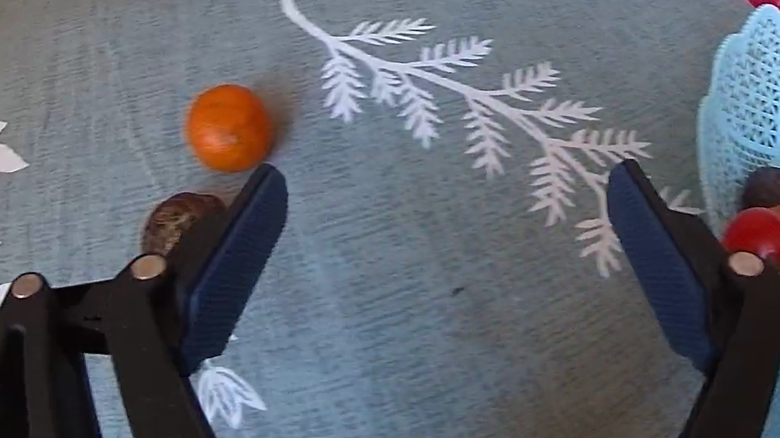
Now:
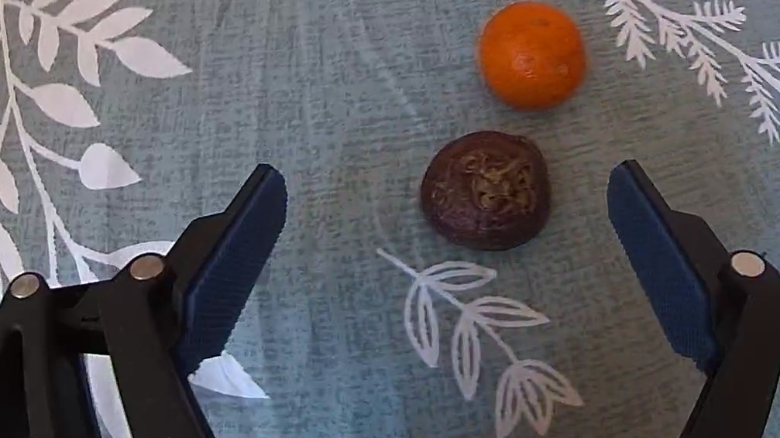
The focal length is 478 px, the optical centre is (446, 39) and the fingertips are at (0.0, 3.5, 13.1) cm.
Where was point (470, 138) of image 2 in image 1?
[170, 199]
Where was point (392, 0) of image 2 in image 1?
[153, 94]
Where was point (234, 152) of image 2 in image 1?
[49, 219]
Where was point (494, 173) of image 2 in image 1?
[172, 224]
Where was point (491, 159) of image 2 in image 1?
[174, 214]
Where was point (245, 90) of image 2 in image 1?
[57, 176]
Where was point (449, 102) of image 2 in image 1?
[180, 172]
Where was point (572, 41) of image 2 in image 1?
[246, 114]
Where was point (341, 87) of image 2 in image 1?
[112, 167]
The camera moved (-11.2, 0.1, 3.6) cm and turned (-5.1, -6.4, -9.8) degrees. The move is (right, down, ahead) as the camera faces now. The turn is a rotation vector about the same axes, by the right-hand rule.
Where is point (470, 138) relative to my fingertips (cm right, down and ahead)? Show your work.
Same point in image 1: (170, 199)
Lens distortion: too large to triangulate
Depth by eye: about 14.7 cm
Right of the camera = (x - centre x) * depth / focal length = (470 - 446) * 14.7 / 478 = 0.7 cm
Down from the camera = (y - centre y) * depth / focal length = (138 - 39) * 14.7 / 478 = 3.0 cm
Offset = (right, down, depth) - fingertips = (0.7, 3.0, 14.7) - (0.0, 3.5, 13.1) = (0.7, -0.5, 1.6) cm
Between the fingers? no
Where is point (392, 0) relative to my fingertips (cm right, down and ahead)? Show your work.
Same point in image 1: (153, 94)
Lens distortion: too large to triangulate
Depth by eye: about 20.5 cm
Right of the camera = (x - centre x) * depth / focal length = (392 - 446) * 20.5 / 478 = -2.3 cm
Down from the camera = (y - centre y) * depth / focal length = (0 - 39) * 20.5 / 478 = -1.7 cm
Offset = (right, down, depth) - fingertips = (-2.3, -1.7, 20.5) - (0.0, 3.5, 13.1) = (-2.3, -5.2, 7.4) cm
Between the fingers? no
